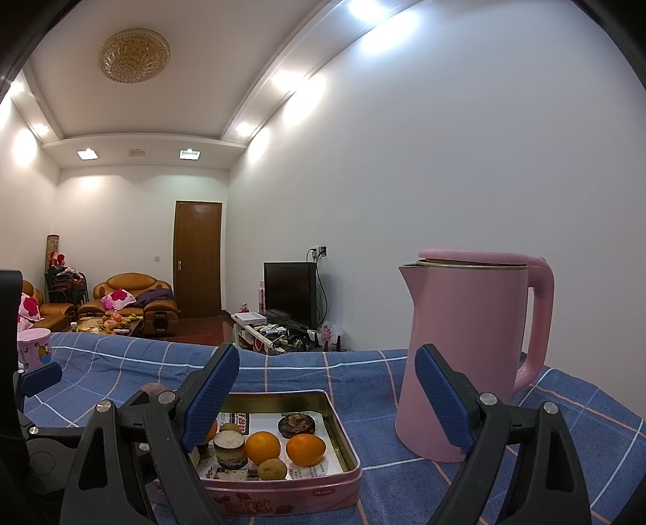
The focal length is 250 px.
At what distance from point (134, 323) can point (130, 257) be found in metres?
2.245

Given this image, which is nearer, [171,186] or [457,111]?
[457,111]

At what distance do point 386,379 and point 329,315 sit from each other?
1.377m

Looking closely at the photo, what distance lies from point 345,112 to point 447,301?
1820 millimetres

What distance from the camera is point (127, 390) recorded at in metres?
0.282

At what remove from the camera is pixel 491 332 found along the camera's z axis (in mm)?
186

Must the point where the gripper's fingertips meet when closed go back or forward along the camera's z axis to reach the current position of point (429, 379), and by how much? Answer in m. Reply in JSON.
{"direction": "back", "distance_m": 0.031}

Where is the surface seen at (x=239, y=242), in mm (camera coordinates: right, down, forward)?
(-1277, -524, 3512)

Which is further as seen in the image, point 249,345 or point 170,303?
point 170,303

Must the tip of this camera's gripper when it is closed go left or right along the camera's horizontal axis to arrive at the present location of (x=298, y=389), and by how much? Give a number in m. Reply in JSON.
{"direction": "left", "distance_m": 0.041}

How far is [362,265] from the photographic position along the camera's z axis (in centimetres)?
146.8

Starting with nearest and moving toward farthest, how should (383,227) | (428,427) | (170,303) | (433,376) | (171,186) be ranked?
(433,376) < (428,427) < (383,227) < (170,303) < (171,186)

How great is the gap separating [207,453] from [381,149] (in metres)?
1.514

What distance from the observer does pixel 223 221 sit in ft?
14.099

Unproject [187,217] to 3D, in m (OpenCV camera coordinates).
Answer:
(-2.474, -1.099, 3.880)

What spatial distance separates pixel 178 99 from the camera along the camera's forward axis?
6.595 feet

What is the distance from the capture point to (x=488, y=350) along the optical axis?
187 millimetres

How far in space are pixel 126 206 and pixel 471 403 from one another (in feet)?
15.878

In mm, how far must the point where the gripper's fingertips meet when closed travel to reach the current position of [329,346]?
1296

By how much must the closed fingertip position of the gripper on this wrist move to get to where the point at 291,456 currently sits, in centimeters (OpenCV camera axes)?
(-3.7, 14.7, 7.7)

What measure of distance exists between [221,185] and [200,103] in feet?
6.919

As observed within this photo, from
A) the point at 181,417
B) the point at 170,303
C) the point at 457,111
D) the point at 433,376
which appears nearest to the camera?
the point at 181,417

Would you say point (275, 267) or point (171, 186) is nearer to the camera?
point (275, 267)

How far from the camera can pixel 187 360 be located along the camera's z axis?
1.168 feet

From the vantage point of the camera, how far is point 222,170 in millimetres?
4228

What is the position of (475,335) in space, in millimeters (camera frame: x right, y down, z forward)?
(137, 52, 193)

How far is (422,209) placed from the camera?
1107mm
